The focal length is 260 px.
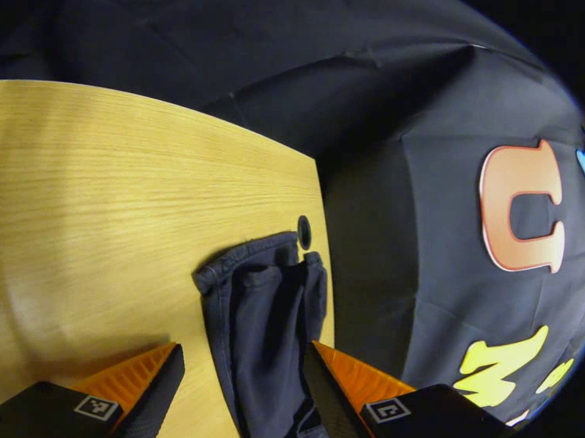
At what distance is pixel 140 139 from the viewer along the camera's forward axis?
0.401 feet

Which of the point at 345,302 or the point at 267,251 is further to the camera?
the point at 345,302

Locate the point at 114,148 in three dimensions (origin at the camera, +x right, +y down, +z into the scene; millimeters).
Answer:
(-92, -47, 105)

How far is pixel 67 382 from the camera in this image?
0.051 meters

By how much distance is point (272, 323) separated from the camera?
203 mm

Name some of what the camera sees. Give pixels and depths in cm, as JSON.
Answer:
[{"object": "jeans", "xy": [262, 345], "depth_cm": 19.0}, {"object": "cuffs", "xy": [258, 258], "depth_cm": 20.9}]

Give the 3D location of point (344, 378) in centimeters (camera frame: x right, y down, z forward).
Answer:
(2.7, 8.0, 9.0)

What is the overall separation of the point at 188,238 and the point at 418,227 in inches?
16.06

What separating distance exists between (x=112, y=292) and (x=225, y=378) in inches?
4.66

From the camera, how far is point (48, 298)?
0.195 ft

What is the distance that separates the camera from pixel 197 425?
11.1 centimetres

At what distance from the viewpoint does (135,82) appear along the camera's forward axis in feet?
1.304

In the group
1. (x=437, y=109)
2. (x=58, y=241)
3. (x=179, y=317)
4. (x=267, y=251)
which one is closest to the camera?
(x=58, y=241)

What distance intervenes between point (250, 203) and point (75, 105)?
17.7cm

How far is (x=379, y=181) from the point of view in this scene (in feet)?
1.479

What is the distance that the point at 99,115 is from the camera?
0.309 ft

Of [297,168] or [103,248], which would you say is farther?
[297,168]
